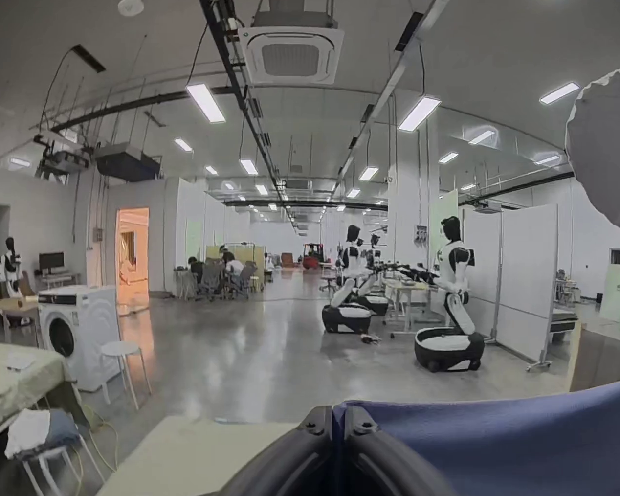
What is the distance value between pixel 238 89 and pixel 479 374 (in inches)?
196.70

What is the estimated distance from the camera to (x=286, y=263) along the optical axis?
8.328 meters

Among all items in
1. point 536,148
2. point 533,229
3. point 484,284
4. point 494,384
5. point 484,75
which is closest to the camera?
point 494,384

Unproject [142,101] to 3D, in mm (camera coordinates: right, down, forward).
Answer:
(-2893, -2594, 3875)

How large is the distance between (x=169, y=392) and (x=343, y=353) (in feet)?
6.543

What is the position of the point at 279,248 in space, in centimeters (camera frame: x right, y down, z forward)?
(-93.0, 1.3, 844.1)

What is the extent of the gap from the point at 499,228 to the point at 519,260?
23.76 inches

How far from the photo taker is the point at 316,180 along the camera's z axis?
885.0 cm

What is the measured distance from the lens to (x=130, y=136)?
6.506 m

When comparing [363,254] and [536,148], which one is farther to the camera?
[536,148]

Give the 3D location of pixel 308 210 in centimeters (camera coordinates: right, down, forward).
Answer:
(-6.2, -115.8, 855.1)

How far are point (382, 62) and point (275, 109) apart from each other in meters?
3.388

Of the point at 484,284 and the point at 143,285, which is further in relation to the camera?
the point at 143,285

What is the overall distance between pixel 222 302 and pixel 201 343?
3.042m

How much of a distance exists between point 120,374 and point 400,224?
594.0 cm

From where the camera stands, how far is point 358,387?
2.213 metres

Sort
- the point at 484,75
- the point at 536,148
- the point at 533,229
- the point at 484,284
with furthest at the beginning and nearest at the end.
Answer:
the point at 536,148 → the point at 484,75 → the point at 484,284 → the point at 533,229

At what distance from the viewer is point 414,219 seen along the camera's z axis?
6107 mm

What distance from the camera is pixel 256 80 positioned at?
10.257ft

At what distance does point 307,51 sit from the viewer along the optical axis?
2.566 metres

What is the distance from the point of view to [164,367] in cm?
255.8

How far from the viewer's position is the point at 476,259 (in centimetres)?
372.1

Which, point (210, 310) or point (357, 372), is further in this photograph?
point (210, 310)
